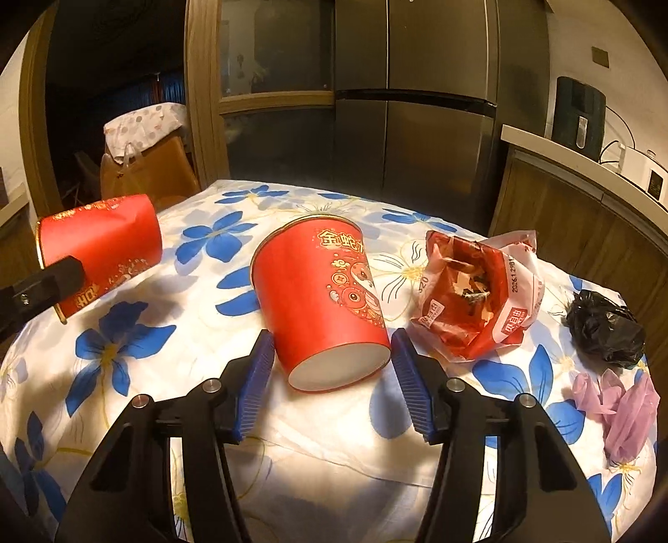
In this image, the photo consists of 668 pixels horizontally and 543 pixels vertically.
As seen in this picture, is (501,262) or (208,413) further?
(501,262)

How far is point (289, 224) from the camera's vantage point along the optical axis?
14.8 cm

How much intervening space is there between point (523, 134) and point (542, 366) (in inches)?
26.42

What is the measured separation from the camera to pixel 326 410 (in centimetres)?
12.3

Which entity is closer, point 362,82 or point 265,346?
point 265,346

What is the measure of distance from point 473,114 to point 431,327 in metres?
0.639

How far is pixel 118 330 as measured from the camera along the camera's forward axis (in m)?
0.145

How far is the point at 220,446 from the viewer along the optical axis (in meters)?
0.054

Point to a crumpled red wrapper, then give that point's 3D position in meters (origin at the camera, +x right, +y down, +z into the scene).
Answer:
[476, 301], at (0.082, 0.016, 0.131)

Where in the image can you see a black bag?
[606, 326]

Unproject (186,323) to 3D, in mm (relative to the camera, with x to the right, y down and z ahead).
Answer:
(-106, 36, 163)

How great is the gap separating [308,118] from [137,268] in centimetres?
111.8

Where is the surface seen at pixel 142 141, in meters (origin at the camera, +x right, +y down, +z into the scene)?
(-0.820, -0.572, 0.781)

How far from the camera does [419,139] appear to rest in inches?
26.69

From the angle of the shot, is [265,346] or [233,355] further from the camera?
[233,355]

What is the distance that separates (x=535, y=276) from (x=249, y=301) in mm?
190

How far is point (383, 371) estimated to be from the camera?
0.460ft

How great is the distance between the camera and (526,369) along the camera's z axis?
0.130 metres

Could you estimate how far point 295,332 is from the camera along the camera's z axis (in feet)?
0.354
